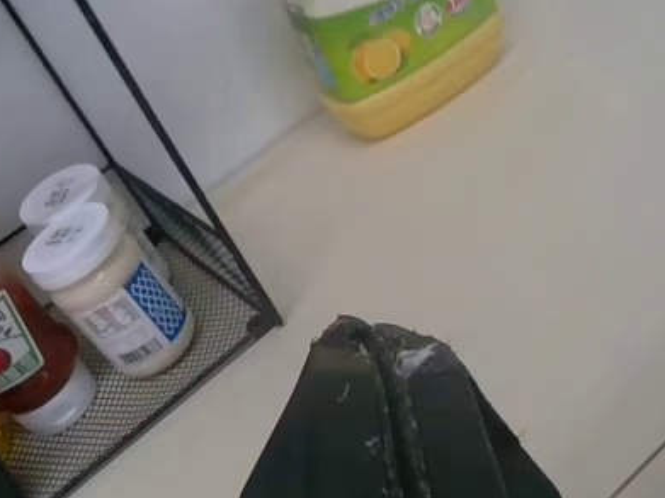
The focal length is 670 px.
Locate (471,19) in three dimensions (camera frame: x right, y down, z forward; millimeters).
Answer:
(97, -161, 480)

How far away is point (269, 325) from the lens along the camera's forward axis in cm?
39.2

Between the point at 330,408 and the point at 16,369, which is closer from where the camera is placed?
the point at 330,408

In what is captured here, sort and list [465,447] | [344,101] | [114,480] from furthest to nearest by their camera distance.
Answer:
[344,101], [114,480], [465,447]

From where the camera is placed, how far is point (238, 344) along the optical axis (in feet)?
1.28

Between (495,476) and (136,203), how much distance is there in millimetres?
479

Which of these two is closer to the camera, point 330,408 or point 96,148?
point 330,408

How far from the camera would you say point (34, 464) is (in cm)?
38.3

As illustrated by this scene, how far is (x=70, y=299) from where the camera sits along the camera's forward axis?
13.89 inches

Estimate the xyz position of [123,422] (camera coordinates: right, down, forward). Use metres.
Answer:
(-0.121, 0.101, 0.378)

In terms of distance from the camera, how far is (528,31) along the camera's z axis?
54.2 centimetres

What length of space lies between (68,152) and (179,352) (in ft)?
0.59

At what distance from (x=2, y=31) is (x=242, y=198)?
0.20 meters

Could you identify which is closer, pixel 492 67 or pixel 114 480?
pixel 114 480

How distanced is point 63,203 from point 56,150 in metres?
0.10

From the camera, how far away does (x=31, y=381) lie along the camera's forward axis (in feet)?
1.22

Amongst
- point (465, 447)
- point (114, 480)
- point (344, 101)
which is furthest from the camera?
point (344, 101)

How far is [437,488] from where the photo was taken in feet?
0.20

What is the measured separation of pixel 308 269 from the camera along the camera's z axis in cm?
42.4

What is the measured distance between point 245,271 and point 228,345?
2.31 inches

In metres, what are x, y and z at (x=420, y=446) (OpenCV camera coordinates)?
(0.009, 0.020, 0.065)

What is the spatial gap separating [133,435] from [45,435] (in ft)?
0.24

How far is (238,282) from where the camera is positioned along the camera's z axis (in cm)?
43.7
